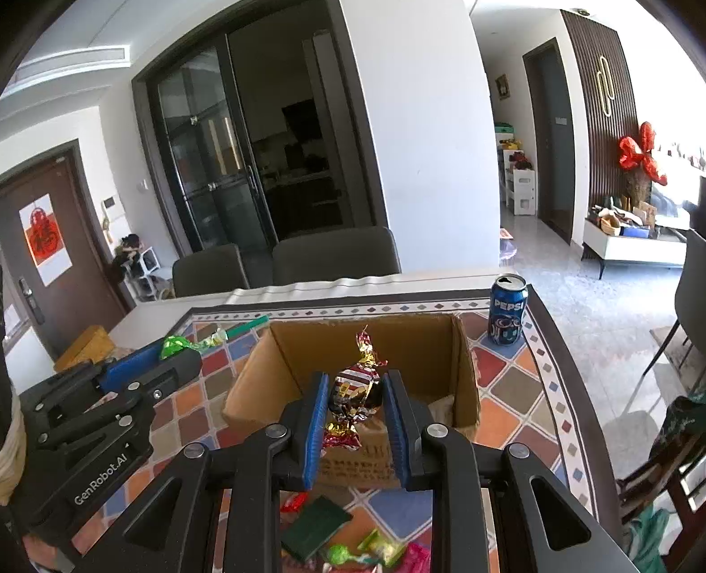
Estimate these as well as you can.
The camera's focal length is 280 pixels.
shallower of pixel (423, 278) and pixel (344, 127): pixel (423, 278)
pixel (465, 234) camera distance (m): 1.35
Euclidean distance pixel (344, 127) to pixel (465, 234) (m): 0.87
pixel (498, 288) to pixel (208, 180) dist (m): 1.86
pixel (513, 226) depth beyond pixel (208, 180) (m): 1.11
